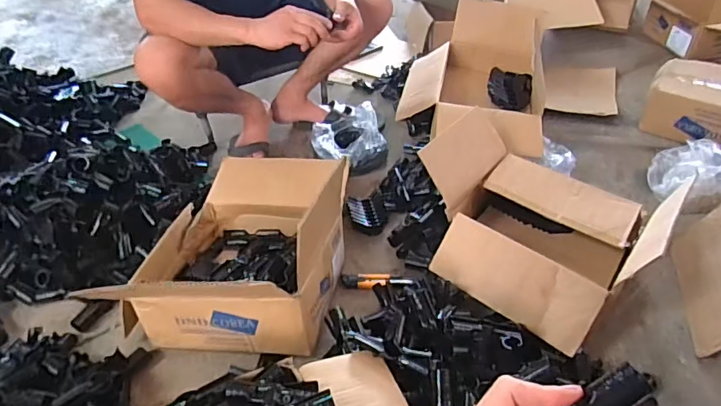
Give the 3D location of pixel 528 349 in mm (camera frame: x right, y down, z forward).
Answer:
(280, 243, 847)

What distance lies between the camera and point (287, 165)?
122.0 centimetres

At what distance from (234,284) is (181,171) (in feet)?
1.815

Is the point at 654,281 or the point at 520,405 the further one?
the point at 654,281

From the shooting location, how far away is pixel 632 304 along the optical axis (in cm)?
107.2

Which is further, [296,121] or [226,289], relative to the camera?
[296,121]

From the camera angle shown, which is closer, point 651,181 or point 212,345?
point 212,345

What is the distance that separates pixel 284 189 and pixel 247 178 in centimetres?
9.3

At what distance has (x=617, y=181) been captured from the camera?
4.447 ft

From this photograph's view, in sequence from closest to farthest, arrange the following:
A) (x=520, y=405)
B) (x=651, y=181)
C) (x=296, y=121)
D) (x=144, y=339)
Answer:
(x=520, y=405), (x=144, y=339), (x=651, y=181), (x=296, y=121)

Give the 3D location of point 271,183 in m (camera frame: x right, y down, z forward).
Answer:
(-0.207, -0.048, 1.206)

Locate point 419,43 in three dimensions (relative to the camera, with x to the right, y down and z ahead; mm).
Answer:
(244, -661, 2072)

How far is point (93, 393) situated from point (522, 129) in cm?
108.8

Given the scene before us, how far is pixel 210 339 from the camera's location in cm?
93.9

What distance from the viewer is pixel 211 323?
2.961ft

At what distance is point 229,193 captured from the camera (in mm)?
1185

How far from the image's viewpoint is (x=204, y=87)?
1.219 m

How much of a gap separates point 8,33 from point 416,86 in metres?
1.919

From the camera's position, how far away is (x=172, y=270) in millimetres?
1069

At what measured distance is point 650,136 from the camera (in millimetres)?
1566

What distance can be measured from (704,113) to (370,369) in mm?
1291

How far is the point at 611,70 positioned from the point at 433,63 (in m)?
0.818

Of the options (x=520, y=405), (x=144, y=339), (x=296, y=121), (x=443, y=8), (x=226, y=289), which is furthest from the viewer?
(x=443, y=8)
